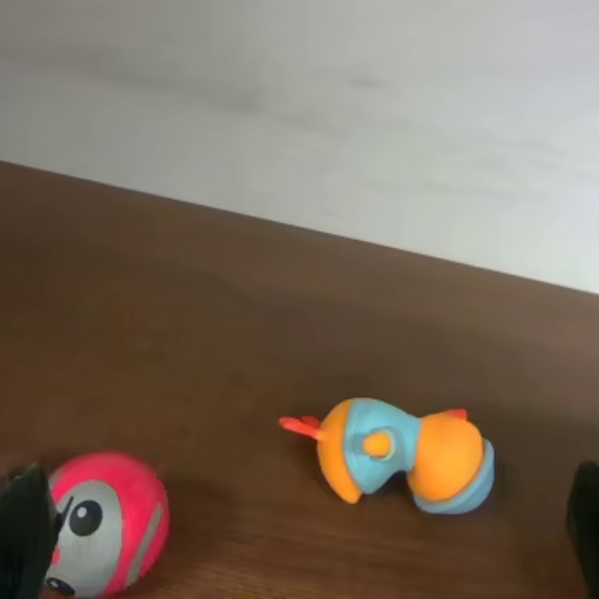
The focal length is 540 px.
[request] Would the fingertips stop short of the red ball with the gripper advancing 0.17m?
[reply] No
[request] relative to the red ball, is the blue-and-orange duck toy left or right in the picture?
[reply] right
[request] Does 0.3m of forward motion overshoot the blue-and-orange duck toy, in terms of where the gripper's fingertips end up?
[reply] Yes
